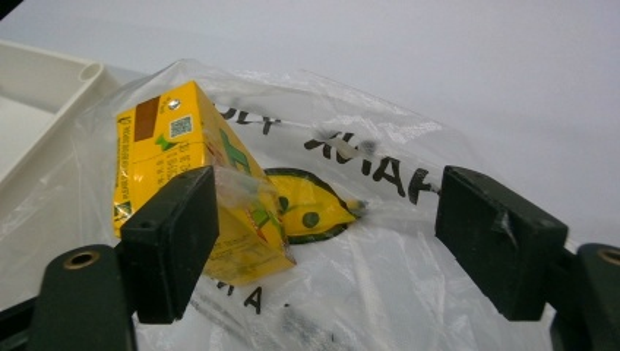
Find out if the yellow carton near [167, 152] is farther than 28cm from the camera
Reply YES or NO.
NO.
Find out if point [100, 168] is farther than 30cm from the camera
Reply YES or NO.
NO.
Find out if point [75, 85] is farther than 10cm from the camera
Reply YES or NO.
YES.
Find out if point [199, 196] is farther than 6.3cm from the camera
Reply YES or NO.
YES.
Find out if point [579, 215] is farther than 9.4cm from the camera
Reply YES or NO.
YES.
